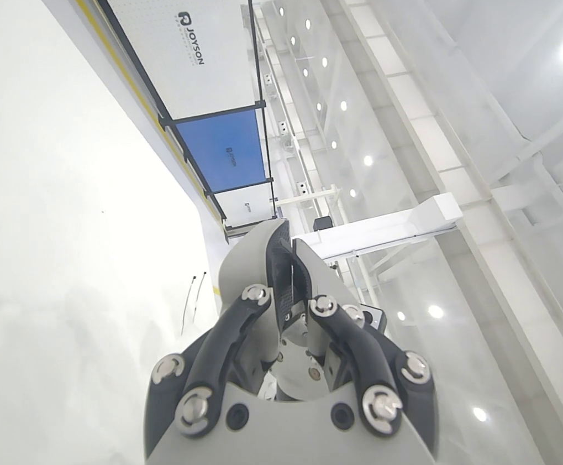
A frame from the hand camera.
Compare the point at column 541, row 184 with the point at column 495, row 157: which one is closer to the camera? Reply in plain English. It looks like the point at column 541, row 184 is nearer.
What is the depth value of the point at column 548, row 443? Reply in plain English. About 2.50 m.
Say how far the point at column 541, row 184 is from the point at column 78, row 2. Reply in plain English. I'd say 3.86 m.
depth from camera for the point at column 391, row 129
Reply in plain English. It's 3.80 m away.
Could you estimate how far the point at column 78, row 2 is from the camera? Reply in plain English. 1.24 m or so.
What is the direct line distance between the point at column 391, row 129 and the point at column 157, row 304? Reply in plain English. Straight line: 4.30 m.
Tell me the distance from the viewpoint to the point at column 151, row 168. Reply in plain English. I'd say 0.46 m.
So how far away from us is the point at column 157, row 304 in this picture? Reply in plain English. 0.38 m.
